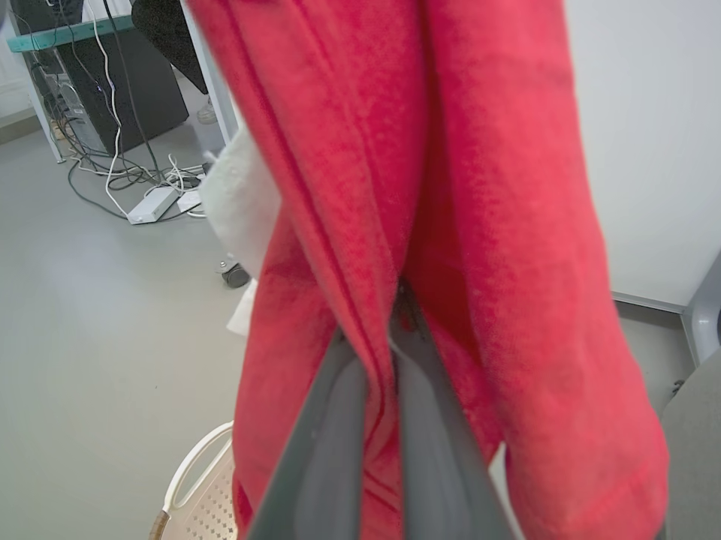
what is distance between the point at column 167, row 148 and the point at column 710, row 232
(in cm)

Approximately 197.5 centimeters.

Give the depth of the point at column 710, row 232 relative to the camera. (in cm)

Approximately 52.7 centimeters.

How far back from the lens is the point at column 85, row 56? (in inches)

Approximately 57.2 inches.

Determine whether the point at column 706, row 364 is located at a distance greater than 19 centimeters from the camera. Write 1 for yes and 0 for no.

1

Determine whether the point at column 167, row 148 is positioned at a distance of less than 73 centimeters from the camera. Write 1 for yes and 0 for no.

0

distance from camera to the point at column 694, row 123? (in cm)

Approximately 45.6 centimeters.

